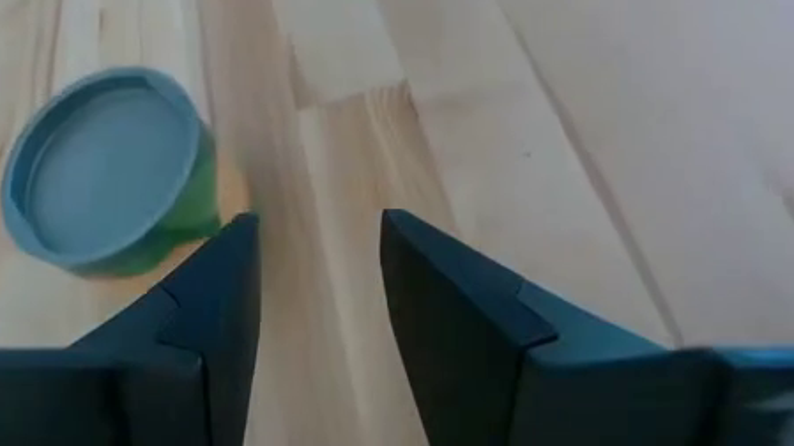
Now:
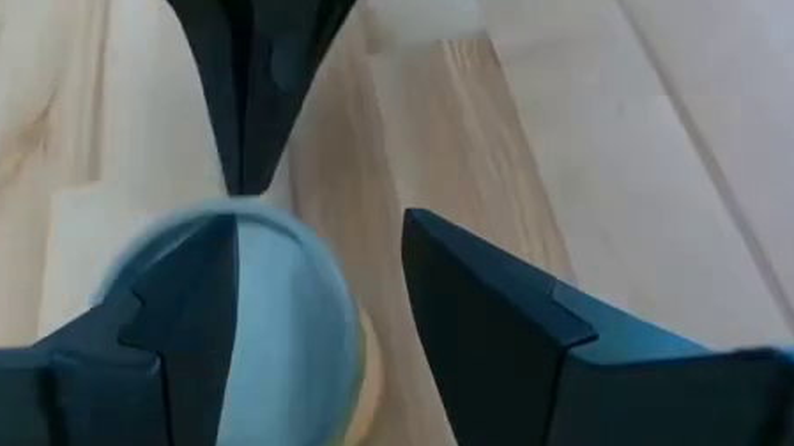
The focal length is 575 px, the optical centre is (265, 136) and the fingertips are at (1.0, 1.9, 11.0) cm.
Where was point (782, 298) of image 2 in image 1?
[667, 314]
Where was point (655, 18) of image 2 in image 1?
[557, 68]
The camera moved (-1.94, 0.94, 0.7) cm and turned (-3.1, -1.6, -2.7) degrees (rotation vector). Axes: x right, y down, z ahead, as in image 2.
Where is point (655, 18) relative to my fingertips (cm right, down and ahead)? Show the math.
In image 1: (557, 68)
Lens distortion: small
Without the rotation = (557, 68) rotated by (3.1, 1.6, 2.7) degrees = (583, 50)
Parallax in x = 583 - 655 = -72 px
Pixels from centre = 583 - 265 = 318 px
Depth = (focal length × move right - pixels from centre × move ahead) / parallax = (575 × (-1.94) - 318 × 0.7) / (-72) = (-1115.5 - 222.6) / (-72) = -1338.1 / (-72) = 18.6 cm
Right of the camera ≈ 12.8 cm
Down from the camera ≈ -3.9 cm
From the fingertips = (right, down, depth) - fingertips = (12.8, -3.9, 18.6) - (1.0, 1.9, 11.0) = (11.8, -5.8, 7.6) cm
Between the fingers? no
